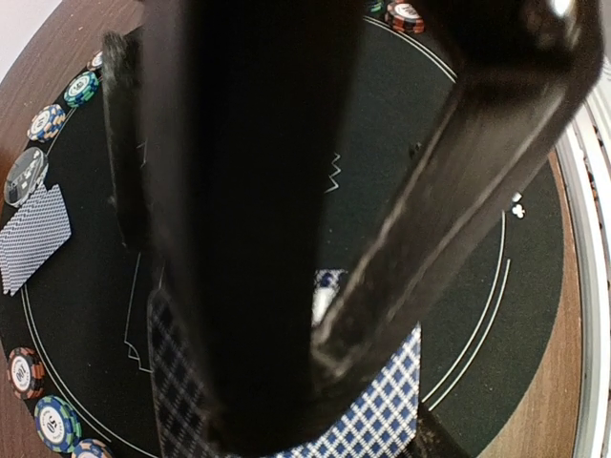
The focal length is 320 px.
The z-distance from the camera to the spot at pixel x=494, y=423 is fourteen centimetres.
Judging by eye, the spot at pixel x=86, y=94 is twenty-four centimetres from the camera.
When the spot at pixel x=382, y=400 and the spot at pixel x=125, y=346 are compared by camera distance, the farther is the spot at pixel x=125, y=346.
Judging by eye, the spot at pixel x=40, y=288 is nineteen centimetres from the camera.
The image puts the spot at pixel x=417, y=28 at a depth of twenty-three centimetres.
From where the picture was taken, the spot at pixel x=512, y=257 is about seventeen centimetres away.
